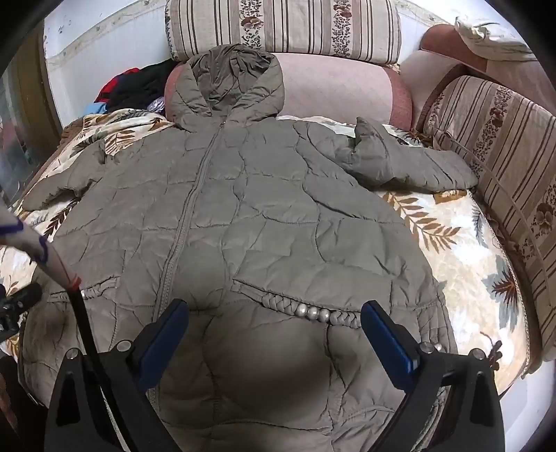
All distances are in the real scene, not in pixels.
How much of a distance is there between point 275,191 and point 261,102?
0.952 ft

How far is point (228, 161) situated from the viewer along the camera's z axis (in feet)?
1.032

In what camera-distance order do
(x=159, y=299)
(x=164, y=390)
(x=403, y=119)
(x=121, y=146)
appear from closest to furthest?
(x=164, y=390), (x=159, y=299), (x=121, y=146), (x=403, y=119)

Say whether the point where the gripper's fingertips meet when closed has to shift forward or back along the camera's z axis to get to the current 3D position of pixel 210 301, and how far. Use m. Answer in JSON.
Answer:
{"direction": "forward", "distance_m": 0.037}

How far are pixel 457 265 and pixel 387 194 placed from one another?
16.7 cm

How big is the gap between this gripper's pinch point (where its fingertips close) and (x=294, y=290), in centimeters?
4.3

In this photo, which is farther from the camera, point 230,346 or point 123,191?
point 123,191

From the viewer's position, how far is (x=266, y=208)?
0.244 meters

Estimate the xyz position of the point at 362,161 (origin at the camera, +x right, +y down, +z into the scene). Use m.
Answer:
(0.130, -0.116, 0.283)

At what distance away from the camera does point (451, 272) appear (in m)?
0.216

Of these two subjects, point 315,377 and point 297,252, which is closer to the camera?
point 315,377

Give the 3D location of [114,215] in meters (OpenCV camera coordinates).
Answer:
(-0.221, -0.033, 0.232)

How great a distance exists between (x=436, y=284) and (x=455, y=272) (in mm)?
106

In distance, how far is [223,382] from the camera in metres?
0.123

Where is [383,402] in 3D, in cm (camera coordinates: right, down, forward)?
(8.2, 12.4, 11.1)

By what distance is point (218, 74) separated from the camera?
0.418 meters

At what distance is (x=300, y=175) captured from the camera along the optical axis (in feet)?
0.959

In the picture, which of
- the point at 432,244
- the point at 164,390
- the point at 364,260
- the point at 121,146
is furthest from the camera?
the point at 121,146

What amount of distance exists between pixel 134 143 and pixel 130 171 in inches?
5.98

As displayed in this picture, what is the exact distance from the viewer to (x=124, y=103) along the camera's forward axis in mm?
509

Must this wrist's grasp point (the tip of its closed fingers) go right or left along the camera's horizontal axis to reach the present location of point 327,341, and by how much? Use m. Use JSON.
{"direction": "right", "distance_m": 0.040}

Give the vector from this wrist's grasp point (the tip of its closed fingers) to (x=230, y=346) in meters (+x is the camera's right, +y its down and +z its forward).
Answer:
(-0.034, 0.042, 0.012)

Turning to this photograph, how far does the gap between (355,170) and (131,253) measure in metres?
0.316

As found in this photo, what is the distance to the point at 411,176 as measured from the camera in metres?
0.276

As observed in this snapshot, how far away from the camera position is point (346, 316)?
156mm

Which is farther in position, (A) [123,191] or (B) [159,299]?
(A) [123,191]

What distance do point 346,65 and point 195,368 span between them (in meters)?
0.758
